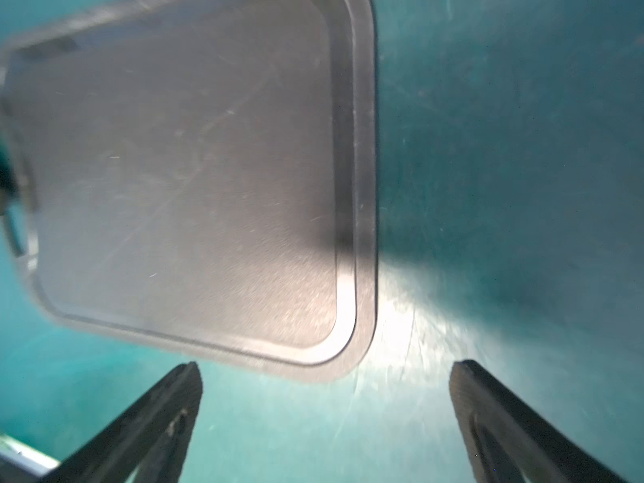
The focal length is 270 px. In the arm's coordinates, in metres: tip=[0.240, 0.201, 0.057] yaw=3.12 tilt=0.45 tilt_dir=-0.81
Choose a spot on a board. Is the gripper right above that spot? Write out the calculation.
Board: pixel (183, 168)
Going straight down, the gripper lands at: (360, 322)
Error right in the image ≈ -0.111 m
Error up in the image ≈ 0.076 m
Image right, in the arm's axes = (cos(yaw), sin(yaw)) = (cos(3.12), sin(3.12)) = (-1.000, 0.022)
Image up, in the arm's axes = (-sin(yaw), cos(yaw)) = (-0.022, -1.000)
Move = error right * image right + error up * image up = -0.111 * (-1.000, 0.022) + 0.076 * (-0.022, -1.000) = (0.109, -0.078) m
New position = tip + move = (0.240, 0.201) + (0.109, -0.078) = (0.349, 0.123) m
Length of the move = sqrt(0.109^2 + (-0.078)^2) = 0.134 m
Lined up (within 0.02 m)? 0.134 >= 0.02, so no
